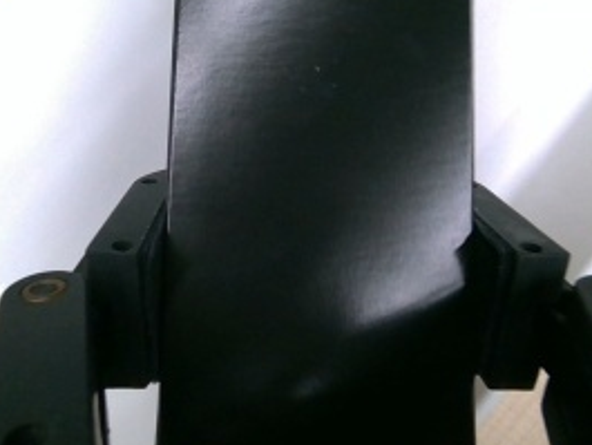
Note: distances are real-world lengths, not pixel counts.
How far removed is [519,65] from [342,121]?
0.077 metres

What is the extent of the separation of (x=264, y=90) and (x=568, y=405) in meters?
0.070

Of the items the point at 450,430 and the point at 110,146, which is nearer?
the point at 450,430

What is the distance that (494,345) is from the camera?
8.5 cm

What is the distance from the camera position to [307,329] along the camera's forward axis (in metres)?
0.086

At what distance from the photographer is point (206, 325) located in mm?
86

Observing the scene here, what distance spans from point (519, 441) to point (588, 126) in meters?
0.087

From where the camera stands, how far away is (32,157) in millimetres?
138

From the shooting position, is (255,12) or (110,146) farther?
(110,146)

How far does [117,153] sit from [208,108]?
0.200ft

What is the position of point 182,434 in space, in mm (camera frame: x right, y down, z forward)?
(-20, 37, 85)

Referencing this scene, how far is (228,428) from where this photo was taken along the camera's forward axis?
0.085 metres

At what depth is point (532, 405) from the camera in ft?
0.433

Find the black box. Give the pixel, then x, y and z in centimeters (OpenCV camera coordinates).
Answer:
(320, 197), at (0.4, -0.4, 8.8)

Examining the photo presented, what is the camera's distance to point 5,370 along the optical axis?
0.057m

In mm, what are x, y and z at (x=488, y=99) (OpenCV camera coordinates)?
(53, -34, 137)

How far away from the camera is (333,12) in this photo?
8.9 centimetres
